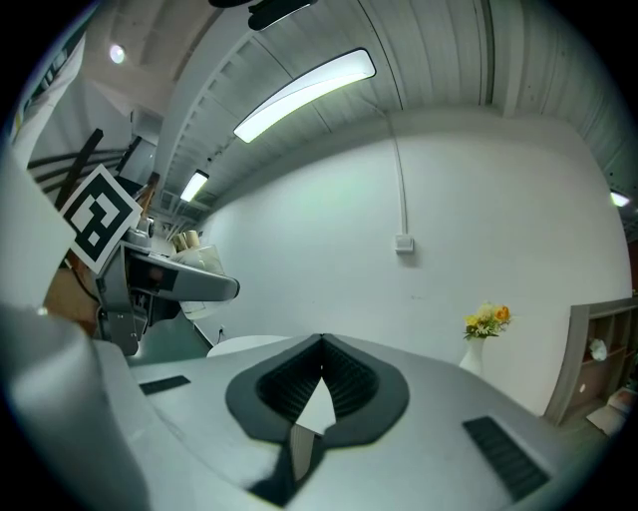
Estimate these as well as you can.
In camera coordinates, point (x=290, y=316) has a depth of 0.96 m.
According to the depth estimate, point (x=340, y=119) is 1.05 m from the camera.
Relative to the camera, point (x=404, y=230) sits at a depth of 0.71 m.
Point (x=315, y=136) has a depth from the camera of 1.26 m.
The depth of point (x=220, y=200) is 2.19 m.
